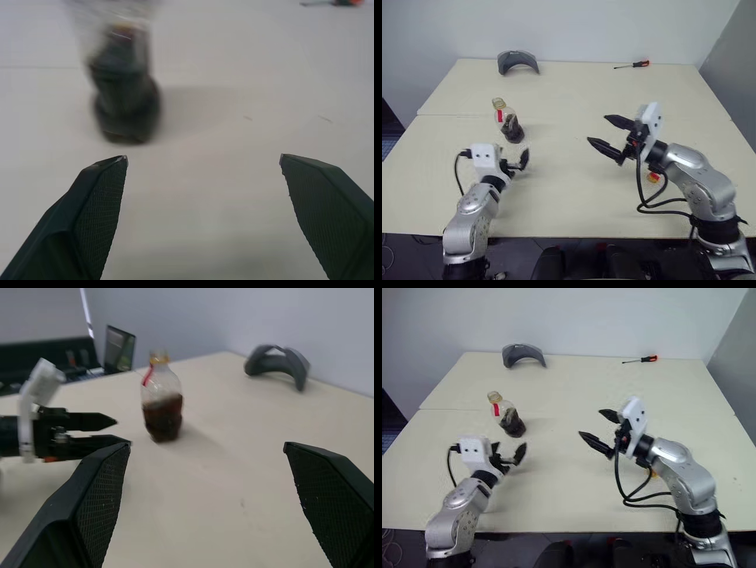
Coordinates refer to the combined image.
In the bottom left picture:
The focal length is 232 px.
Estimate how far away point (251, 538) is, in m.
0.271
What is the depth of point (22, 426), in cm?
25.3
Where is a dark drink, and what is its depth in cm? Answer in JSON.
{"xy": [163, 416], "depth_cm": 39.8}
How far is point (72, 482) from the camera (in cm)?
6.6
